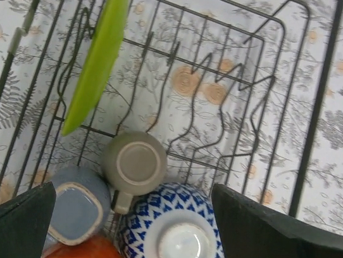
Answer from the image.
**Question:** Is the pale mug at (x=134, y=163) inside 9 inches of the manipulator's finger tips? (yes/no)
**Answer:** yes

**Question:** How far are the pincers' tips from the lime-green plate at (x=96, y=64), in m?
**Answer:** around 0.094 meters

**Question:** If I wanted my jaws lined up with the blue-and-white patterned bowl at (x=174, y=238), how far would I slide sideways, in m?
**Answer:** right: 0.038 meters

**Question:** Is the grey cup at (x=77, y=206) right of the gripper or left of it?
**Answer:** left

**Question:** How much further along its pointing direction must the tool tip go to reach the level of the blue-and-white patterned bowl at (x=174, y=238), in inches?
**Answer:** around 0.7 inches

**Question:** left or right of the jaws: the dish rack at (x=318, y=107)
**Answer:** right

